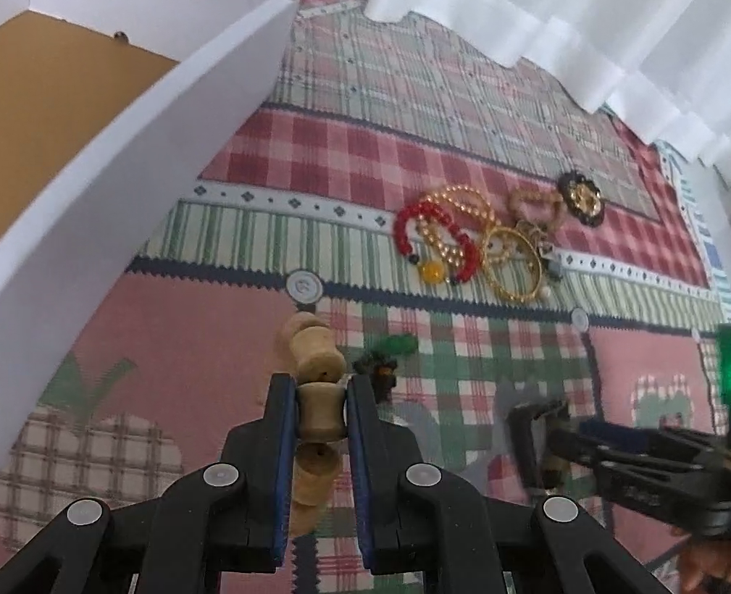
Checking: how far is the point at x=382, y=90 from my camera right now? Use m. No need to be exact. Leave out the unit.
0.40

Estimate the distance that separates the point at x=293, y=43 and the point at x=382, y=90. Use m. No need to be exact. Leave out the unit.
0.10

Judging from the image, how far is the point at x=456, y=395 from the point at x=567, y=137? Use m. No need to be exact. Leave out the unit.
0.40

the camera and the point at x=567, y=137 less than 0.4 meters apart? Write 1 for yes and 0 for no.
0

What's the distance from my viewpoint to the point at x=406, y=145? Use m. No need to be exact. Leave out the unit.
0.38

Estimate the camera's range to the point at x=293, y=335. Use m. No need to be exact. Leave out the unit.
0.14

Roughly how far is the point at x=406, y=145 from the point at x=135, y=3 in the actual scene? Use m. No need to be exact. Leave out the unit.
0.27

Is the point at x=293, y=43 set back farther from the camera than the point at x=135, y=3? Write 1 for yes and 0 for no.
1

